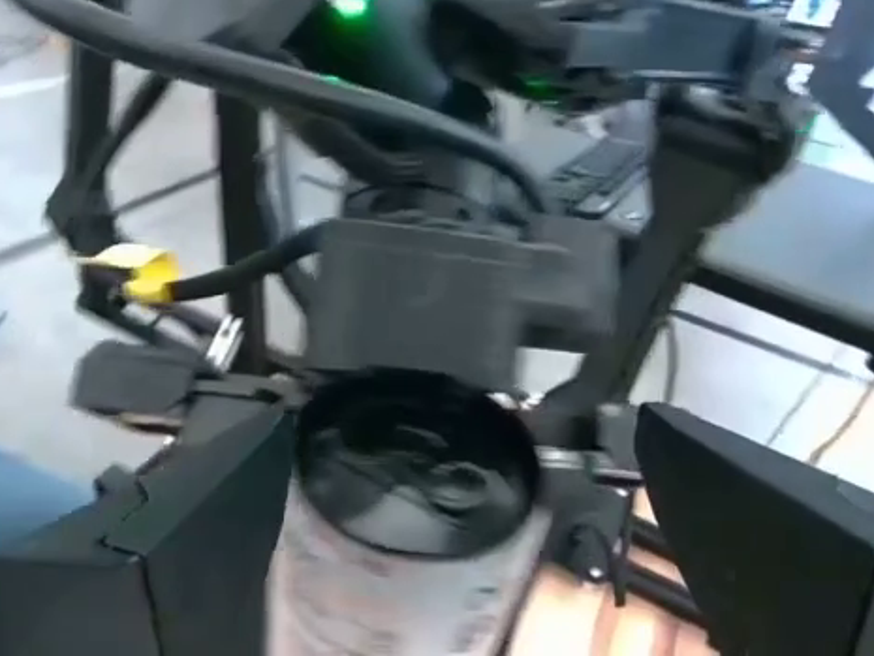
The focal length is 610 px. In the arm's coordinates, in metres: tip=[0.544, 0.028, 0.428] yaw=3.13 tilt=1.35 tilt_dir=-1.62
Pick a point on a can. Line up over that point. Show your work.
Can: pixel (416, 517)
Spot straight below the gripper: (456, 502)
Offset right in the image ≈ -0.008 m
Offset up in the image ≈ -0.004 m
Image right, in the arm's axes = (cos(yaw), sin(yaw)) = (cos(3.13), sin(3.13)) = (-1.000, 0.012)
Image up, in the arm's axes = (-sin(yaw), cos(yaw)) = (-0.012, -1.000)
Move = offset right × image right + offset up × image up = -0.008 × (-1.000, 0.012) + (-0.004) × (-0.012, -1.000) = (0.008, 0.004) m
New position = tip + move = (0.544, 0.028) + (0.008, 0.004) = (0.552, 0.032) m
Length of the move = √(0.008² + 0.004²) = 0.009 m
Already lined up (within 0.02 m)? 0.009 < 0.02, so yes
